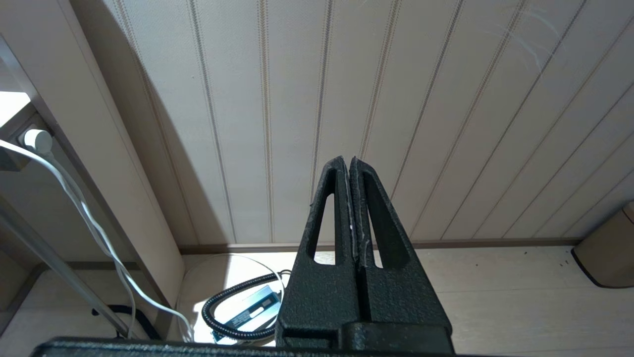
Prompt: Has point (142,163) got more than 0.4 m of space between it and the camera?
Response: Yes

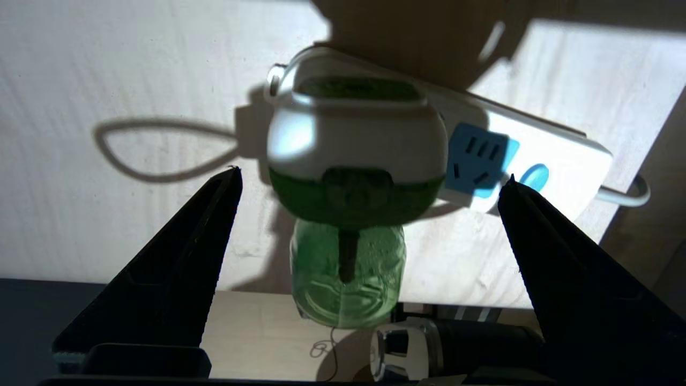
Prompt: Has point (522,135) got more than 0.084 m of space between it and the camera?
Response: Yes

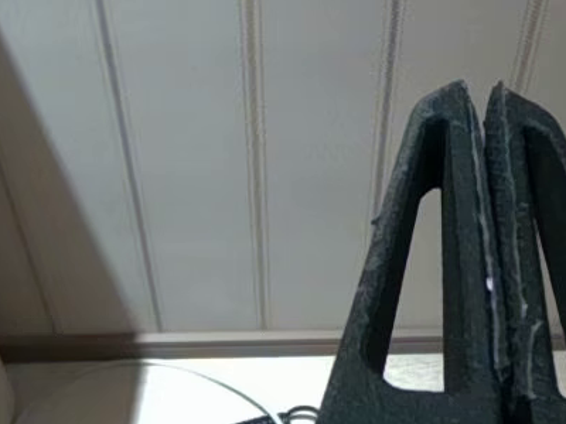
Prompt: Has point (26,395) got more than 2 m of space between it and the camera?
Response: No

